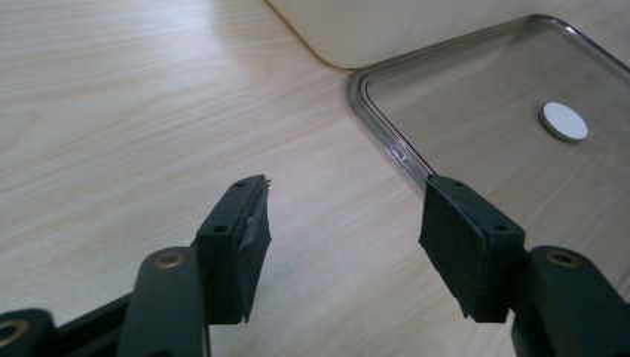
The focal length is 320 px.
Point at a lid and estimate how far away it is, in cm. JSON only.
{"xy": [449, 101], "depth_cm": 22.5}
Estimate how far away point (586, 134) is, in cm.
23.5
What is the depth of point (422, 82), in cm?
22.9
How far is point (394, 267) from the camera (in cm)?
15.1
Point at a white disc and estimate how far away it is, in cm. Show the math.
Pixel: (563, 122)
Opposite edges: (543, 107), (583, 138)
Size in the image = sqrt((583 - 543)^2 + (138 - 107)^2) = 51 px
Physical size ≈ 3.5 cm
Distance from the camera = focal length * physical size / size in the image = 320 * 3.5 / 51 = 22.0 cm
